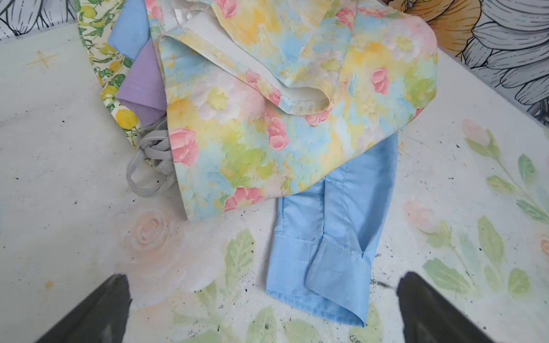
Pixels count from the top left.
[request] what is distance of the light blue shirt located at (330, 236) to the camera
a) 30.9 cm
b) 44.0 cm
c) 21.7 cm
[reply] a
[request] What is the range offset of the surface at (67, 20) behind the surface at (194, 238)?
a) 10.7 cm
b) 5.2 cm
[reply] a
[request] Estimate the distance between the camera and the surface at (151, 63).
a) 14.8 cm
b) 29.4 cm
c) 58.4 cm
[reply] b
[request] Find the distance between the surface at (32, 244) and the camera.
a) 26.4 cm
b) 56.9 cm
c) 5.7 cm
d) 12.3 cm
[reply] a
